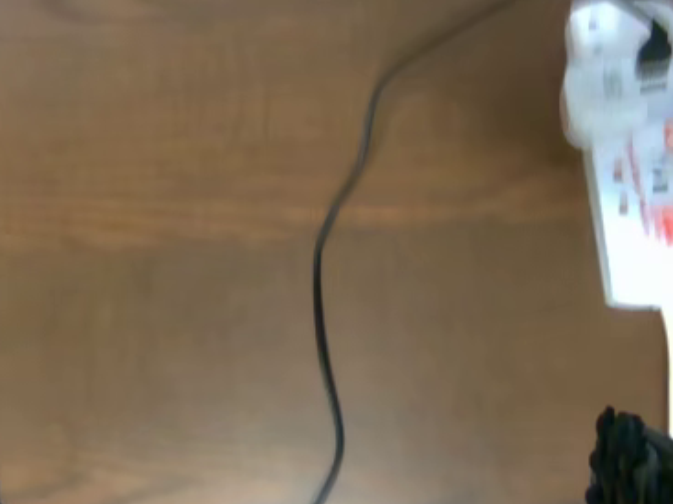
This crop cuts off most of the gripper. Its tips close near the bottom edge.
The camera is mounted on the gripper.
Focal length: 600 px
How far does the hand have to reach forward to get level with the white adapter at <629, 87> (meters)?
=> 0.292 m
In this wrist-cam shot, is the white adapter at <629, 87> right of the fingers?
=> yes
